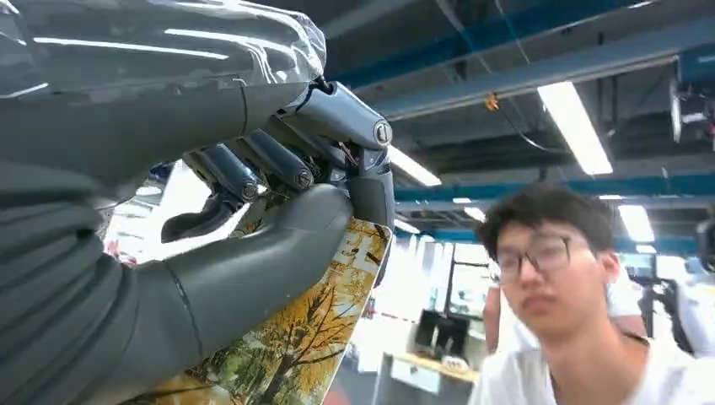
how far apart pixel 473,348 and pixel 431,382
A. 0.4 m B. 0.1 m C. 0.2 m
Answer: A.
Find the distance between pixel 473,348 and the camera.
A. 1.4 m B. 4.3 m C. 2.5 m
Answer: C.
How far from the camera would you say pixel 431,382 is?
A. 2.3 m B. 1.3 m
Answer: A.
